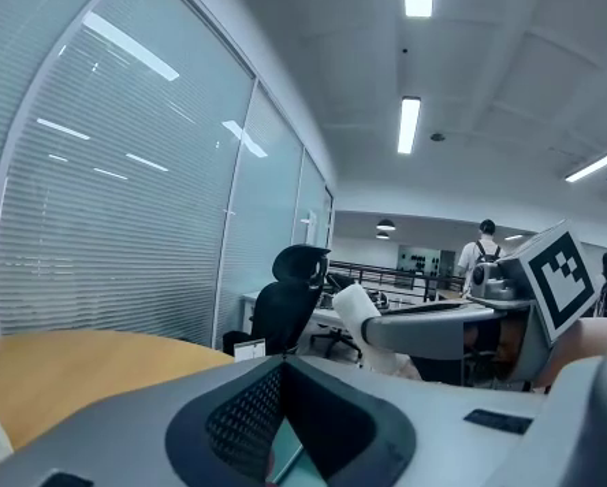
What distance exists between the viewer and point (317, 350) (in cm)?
246.5

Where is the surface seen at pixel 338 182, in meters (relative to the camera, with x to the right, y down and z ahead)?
(0.798, -1.386, 4.584)

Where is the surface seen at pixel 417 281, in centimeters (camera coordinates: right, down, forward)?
(255.3, 82.4, 427.4)

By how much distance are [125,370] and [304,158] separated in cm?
264.3

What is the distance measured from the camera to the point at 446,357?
0.121m

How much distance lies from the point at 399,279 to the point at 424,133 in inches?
122.49

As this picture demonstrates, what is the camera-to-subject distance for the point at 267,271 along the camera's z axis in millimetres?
1902

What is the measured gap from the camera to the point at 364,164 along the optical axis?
440.7 cm

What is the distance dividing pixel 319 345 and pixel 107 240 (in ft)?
8.648

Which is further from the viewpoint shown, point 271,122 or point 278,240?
point 278,240

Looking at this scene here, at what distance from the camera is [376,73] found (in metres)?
2.400

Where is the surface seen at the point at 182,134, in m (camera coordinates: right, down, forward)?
(-0.612, -0.565, 0.891)

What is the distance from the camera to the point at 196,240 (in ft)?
3.519

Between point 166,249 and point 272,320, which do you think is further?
point 166,249

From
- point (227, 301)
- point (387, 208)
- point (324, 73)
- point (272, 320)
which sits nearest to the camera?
point (272, 320)

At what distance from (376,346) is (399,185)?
470.1 cm

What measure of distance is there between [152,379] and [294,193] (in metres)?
2.185

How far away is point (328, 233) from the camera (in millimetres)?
4414

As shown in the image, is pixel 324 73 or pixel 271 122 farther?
pixel 324 73

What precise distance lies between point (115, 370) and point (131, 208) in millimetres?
636

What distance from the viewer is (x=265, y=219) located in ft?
5.865

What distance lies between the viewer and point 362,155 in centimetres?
443.6

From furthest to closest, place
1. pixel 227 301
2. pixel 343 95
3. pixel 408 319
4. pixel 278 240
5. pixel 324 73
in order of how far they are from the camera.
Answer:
pixel 343 95, pixel 324 73, pixel 278 240, pixel 227 301, pixel 408 319
